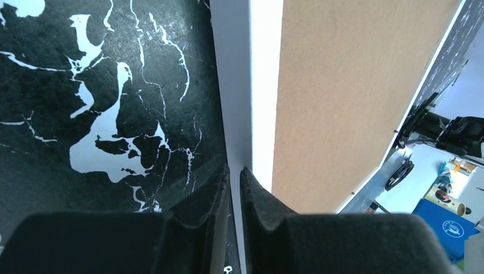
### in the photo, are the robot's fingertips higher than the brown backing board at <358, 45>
No.

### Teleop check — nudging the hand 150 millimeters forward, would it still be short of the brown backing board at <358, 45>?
No.

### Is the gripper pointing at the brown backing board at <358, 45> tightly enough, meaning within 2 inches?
No.

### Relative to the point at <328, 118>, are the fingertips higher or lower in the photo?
Lower.

